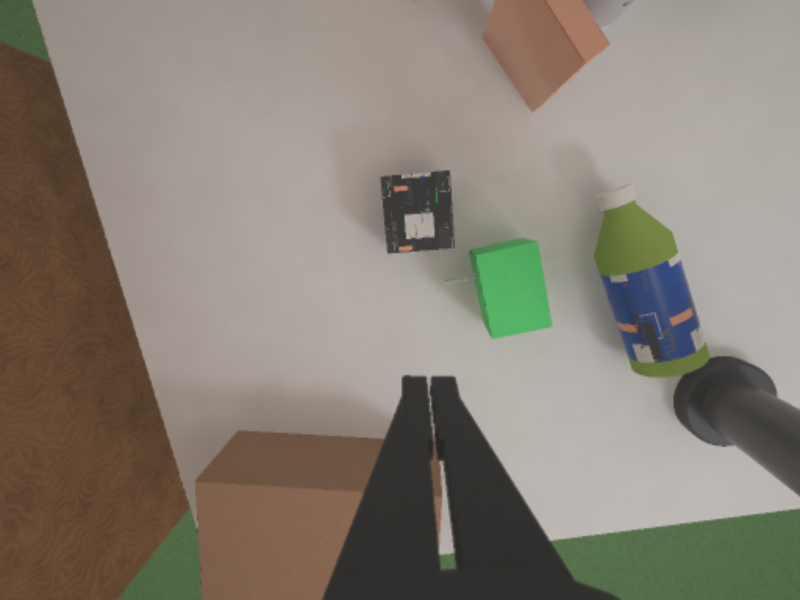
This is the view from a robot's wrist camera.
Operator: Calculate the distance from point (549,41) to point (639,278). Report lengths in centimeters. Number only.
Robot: 20.1
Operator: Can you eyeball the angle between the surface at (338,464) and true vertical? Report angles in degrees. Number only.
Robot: 0
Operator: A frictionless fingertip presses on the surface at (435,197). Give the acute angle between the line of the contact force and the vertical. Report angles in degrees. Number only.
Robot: 0
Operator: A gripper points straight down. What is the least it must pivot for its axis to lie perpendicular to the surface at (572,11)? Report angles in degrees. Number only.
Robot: 0
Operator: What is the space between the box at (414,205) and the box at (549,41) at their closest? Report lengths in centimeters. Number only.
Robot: 9.5
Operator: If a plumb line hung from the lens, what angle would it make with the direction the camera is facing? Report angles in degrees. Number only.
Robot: 11
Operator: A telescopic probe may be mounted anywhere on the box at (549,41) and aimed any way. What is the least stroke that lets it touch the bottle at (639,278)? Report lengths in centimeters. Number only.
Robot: 9.4
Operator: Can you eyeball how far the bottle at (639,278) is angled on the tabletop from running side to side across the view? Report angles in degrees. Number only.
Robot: 68
